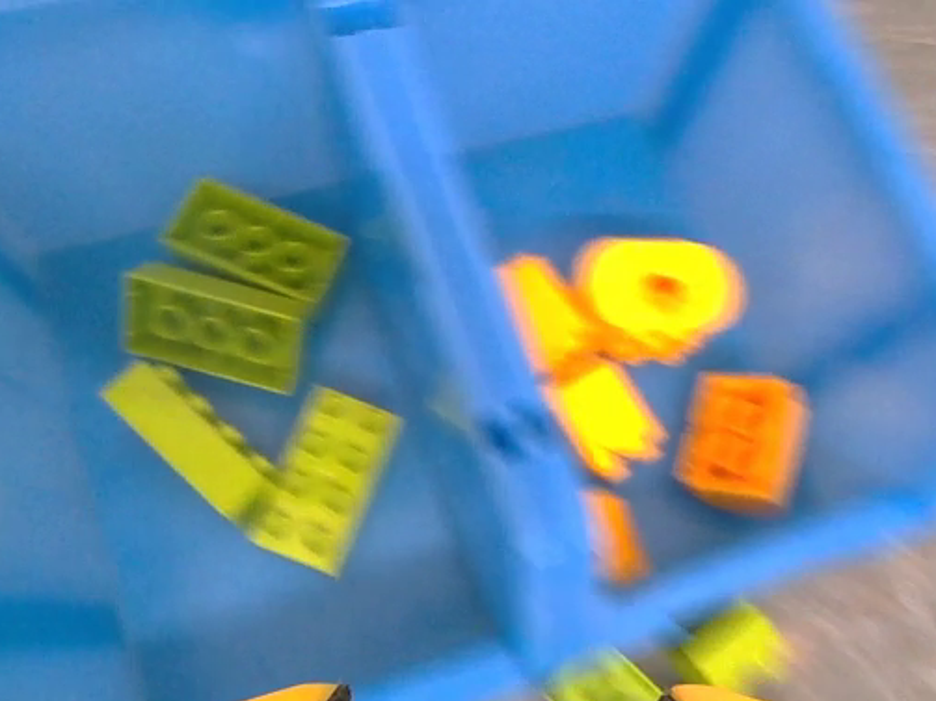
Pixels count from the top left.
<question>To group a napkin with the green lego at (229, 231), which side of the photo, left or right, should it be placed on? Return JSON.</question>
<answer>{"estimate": "left"}</answer>
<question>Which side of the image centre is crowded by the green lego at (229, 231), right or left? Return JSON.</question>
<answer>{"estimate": "left"}</answer>
